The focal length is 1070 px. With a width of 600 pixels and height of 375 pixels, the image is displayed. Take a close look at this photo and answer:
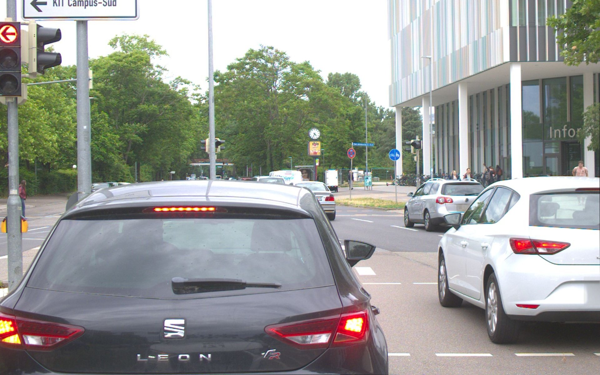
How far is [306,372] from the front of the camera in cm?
410

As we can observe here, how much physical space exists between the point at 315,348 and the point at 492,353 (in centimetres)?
518

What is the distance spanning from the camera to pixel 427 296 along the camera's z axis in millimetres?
13252

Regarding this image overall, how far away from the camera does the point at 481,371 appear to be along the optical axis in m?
8.12

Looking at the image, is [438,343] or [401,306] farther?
[401,306]

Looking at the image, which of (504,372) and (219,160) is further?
(219,160)

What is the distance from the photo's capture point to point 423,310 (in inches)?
471

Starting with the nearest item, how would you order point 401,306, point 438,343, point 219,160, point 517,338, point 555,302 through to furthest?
1. point 555,302
2. point 517,338
3. point 438,343
4. point 401,306
5. point 219,160

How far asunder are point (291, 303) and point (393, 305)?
27.1ft

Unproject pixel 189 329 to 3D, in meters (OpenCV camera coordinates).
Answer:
(-0.42, 0.56, 4.12)

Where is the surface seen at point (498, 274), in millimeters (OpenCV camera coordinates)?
(1754, 788, 9353)

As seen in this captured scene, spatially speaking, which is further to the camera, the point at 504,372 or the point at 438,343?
the point at 438,343

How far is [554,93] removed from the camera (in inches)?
3111

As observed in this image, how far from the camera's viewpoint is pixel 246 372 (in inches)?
159

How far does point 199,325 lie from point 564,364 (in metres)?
5.12

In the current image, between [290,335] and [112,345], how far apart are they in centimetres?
68

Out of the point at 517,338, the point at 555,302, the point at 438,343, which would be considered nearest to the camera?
the point at 555,302

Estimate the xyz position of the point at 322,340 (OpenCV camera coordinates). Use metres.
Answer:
(0.10, 0.60, 4.13)

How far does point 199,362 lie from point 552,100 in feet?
254

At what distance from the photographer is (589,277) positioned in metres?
8.09

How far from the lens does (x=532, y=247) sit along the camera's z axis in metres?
8.45

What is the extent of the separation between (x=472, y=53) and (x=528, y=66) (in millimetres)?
11234

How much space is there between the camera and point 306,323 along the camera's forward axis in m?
4.14
